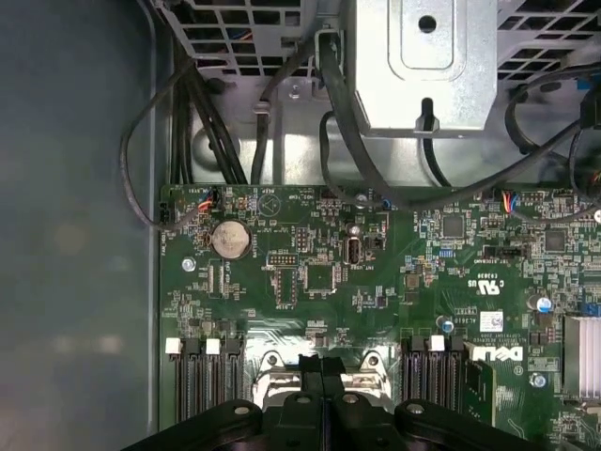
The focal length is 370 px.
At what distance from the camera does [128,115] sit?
0.172 metres

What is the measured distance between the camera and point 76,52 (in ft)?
0.427

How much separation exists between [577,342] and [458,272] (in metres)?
0.072

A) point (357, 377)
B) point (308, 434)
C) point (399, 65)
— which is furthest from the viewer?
point (357, 377)

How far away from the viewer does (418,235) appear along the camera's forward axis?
0.208 metres

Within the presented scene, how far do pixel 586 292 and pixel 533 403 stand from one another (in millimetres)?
70

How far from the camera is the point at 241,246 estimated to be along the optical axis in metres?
0.201

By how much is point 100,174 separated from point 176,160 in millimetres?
76

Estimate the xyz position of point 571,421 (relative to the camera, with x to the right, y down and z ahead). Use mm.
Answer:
(154, 108, 208)

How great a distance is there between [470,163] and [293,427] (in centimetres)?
18.7

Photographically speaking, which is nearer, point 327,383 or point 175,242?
point 327,383

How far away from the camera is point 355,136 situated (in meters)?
0.138

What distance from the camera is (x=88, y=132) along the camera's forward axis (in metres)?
0.139

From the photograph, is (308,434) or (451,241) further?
(451,241)

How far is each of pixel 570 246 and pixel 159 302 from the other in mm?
235

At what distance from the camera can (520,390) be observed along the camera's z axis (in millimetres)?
209

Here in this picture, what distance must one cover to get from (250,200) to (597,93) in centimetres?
16.8

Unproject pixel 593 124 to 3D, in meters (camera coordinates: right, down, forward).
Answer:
(0.127, -0.046, 0.159)

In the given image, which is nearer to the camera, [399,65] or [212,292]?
[399,65]

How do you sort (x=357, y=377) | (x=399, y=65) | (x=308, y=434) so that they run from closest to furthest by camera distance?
(x=308, y=434) → (x=399, y=65) → (x=357, y=377)

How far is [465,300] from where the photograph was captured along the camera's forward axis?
20.8 centimetres

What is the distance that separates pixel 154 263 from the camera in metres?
0.204

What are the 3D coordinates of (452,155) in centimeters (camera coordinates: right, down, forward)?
(9.1, -4.5, 22.2)
